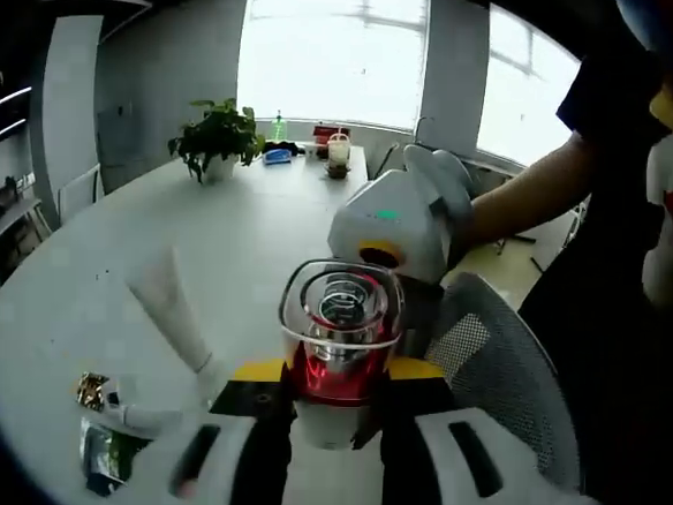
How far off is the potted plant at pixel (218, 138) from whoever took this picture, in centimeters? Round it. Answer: 73 centimeters or so.
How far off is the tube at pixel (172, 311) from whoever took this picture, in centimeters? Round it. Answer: About 19 centimeters from the camera.
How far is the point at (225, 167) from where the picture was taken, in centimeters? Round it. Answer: The point at (225, 167) sits about 84 centimeters away.
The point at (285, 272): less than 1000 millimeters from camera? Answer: yes
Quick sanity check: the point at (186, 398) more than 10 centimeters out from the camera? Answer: yes
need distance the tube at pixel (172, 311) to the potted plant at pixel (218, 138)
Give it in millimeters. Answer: Around 756 millimeters, point to point.
